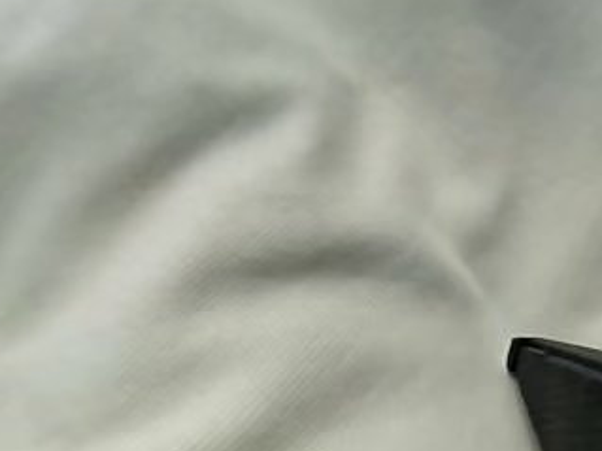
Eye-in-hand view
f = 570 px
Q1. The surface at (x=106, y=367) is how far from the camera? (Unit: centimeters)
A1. About 7.7 cm.

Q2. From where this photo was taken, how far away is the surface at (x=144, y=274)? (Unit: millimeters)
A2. About 83 mm.

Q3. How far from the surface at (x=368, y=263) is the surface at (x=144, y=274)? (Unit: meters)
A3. About 0.036 m.

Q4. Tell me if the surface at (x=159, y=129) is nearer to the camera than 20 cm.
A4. Yes.

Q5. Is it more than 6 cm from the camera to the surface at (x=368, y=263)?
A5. Yes.

